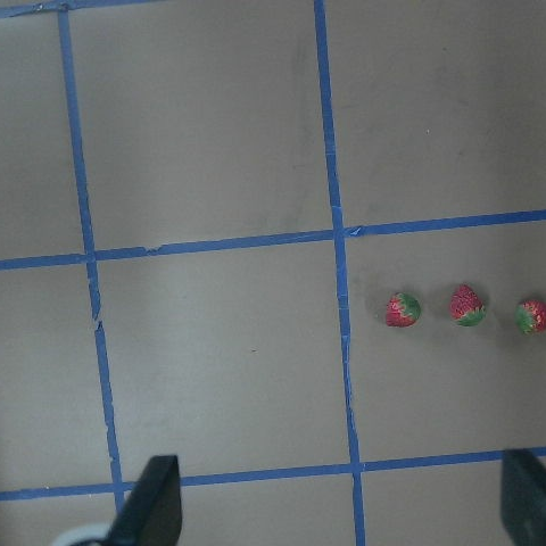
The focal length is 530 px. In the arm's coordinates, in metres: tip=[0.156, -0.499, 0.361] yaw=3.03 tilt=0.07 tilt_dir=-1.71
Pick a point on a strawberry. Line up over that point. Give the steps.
Strawberry: pixel (466, 306)
Going straight down, the gripper lands at: (313, 321)
Gap right in the picture ~ 0.143 m
Gap up in the picture ~ 0.015 m
Picture right, in the arm's axes = (cos(yaw), sin(yaw)) = (cos(3.03), sin(3.03)) = (-0.994, 0.111)
Picture up, in the arm's axes = (-sin(yaw), cos(yaw)) = (-0.111, -0.994)
Move = gap right * picture right + gap up * picture up = 0.143 * (-0.994, 0.111) + 0.015 * (-0.111, -0.994) = (-0.144, 0.001) m
Goal = tip + move = (0.156, -0.499) + (-0.144, 0.001) = (0.012, -0.498) m
Distance to move = sqrt((-0.144)**2 + 0.001**2) = 0.144 m
Lined up before the move (within 0.02 m)? 0.144 >= 0.02, so no
